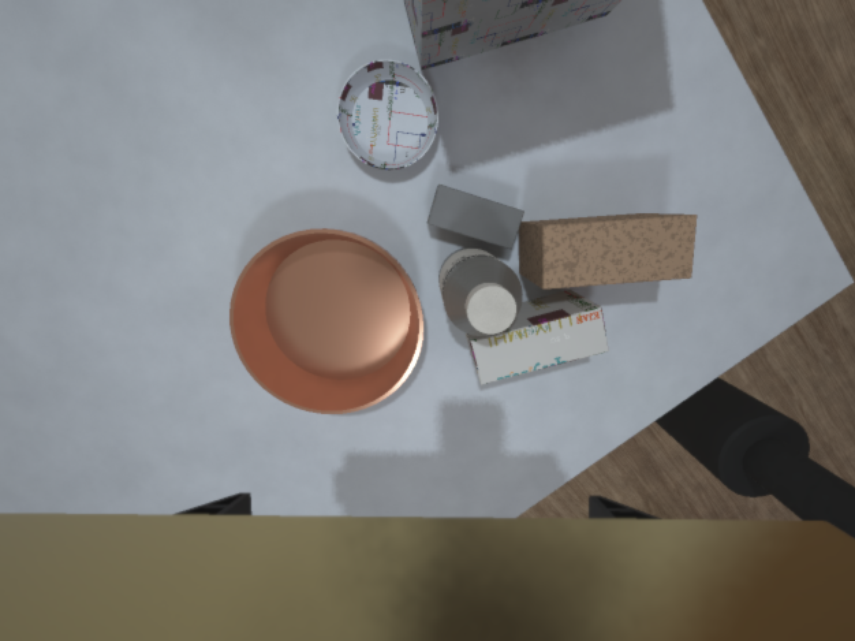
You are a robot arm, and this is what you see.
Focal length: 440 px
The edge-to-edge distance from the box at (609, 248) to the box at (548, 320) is 2 cm.
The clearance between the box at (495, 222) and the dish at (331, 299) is 4 cm.
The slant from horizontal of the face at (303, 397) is 84°.
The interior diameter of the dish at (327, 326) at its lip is 14 cm.
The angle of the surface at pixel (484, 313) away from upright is 90°.
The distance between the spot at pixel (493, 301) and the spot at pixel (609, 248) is 10 cm.
